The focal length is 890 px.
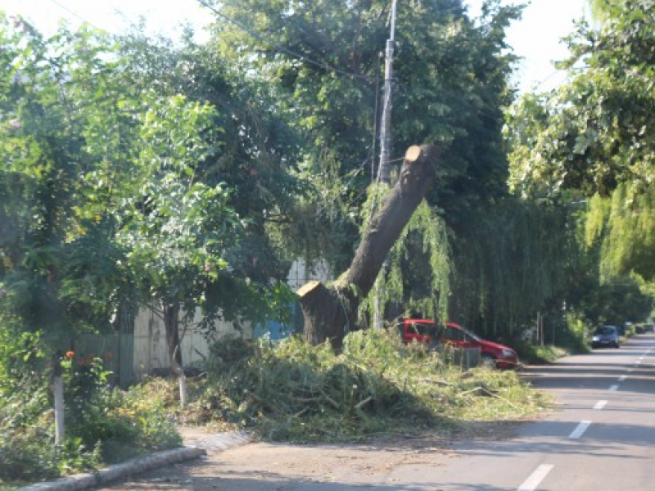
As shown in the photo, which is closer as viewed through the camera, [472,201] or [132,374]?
[132,374]

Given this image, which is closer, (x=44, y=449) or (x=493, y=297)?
(x=44, y=449)

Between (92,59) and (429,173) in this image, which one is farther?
(429,173)

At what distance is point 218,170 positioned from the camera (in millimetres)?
18810

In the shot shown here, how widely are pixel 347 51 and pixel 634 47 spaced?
45.5ft

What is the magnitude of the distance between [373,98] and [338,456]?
15030mm

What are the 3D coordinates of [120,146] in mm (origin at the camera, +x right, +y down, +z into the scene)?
(-2444, -1176, 10482)

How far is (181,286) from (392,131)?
43.8 ft

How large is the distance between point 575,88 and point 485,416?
658 cm

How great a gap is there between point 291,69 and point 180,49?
739 cm

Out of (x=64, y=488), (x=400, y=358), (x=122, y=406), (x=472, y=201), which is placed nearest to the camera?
(x=64, y=488)

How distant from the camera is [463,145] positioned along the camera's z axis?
26087 mm

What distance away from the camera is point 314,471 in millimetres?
10829

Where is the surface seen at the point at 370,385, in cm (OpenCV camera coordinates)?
(72, 236, 1486)

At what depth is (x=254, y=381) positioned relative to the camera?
49.2 ft

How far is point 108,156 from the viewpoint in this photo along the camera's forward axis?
10382 mm

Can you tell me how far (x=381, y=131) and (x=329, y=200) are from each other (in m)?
2.21

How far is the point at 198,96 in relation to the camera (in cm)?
1873

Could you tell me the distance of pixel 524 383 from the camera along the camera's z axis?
20.5 m

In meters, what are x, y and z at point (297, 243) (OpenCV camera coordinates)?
(-0.74, -0.05, 22.00)

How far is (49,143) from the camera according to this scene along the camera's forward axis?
974 cm

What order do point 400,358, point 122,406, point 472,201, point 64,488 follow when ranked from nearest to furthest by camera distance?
1. point 64,488
2. point 122,406
3. point 400,358
4. point 472,201

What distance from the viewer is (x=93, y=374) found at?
1071cm
